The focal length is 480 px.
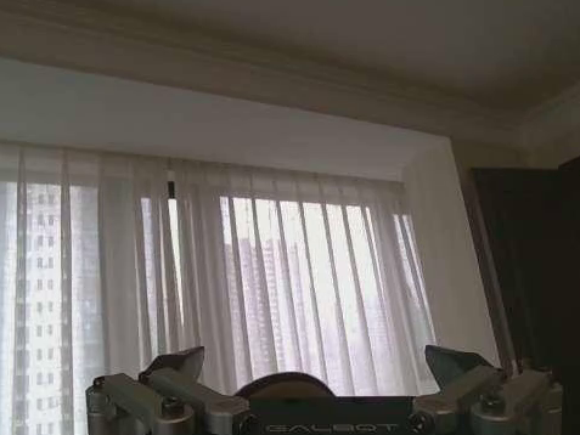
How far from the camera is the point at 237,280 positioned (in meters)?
2.801

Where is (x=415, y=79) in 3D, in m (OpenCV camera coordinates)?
(0.656, -0.719, 2.544)

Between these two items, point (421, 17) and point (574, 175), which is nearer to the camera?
point (421, 17)

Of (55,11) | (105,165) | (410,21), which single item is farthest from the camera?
(105,165)

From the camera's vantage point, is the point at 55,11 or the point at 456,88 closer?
the point at 55,11

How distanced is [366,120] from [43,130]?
1.527m

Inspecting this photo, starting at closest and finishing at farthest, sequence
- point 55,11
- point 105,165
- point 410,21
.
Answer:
point 55,11, point 410,21, point 105,165

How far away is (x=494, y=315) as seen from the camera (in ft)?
7.812

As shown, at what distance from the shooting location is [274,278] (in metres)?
2.918

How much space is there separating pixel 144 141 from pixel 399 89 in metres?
1.341

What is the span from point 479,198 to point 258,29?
136.7cm

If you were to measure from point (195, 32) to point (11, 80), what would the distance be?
71.9 cm

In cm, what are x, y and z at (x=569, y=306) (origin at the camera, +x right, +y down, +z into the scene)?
(143.7, 46.0, 242.0)

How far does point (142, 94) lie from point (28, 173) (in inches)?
34.83

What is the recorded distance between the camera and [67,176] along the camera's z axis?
2485 mm

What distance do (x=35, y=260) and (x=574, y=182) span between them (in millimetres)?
2894

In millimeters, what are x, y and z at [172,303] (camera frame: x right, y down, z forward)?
(-632, 461, 2553)

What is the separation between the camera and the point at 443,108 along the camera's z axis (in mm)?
2714

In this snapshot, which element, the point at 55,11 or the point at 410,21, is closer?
the point at 55,11

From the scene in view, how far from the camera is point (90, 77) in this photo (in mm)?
1812

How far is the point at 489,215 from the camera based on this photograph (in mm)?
2450

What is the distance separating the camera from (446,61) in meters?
2.403

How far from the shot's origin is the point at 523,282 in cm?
238.2
